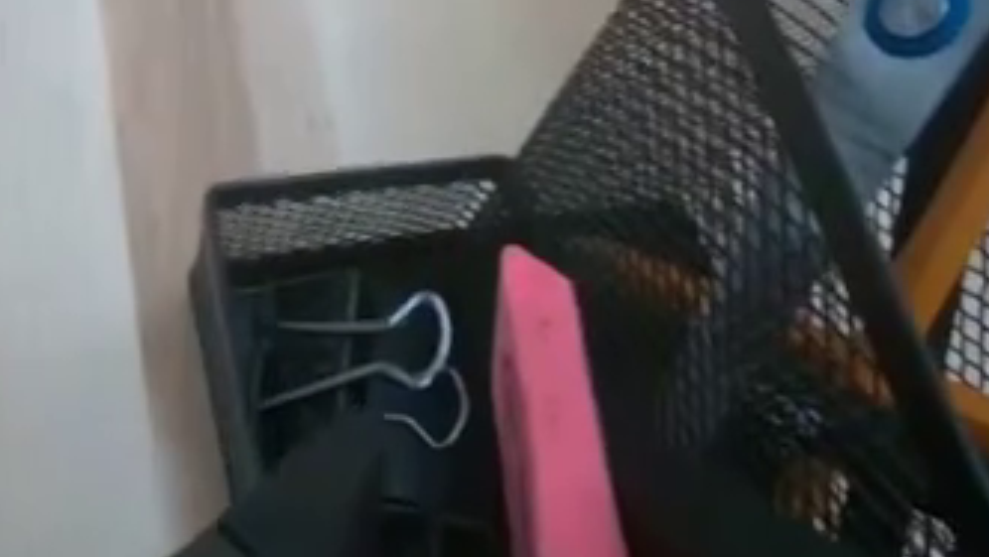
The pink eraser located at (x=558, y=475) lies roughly 2.1 cm from the fingertips.
